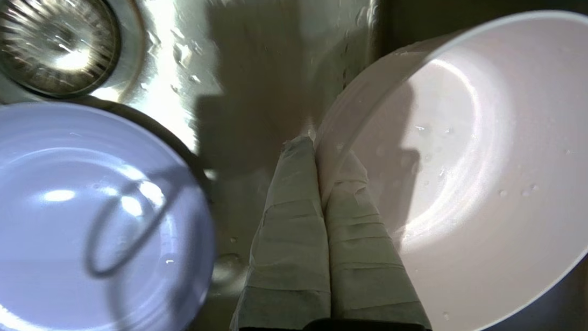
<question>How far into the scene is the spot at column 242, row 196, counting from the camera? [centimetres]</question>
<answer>Approximately 29.4 centimeters</answer>
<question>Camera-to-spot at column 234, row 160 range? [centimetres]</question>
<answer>Approximately 29.1 centimeters</answer>
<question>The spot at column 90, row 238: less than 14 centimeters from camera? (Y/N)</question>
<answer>N</answer>
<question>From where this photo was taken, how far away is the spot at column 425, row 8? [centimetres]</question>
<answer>Approximately 24.3 centimeters</answer>
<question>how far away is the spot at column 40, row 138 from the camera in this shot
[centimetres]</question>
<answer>Approximately 24.7 centimeters</answer>
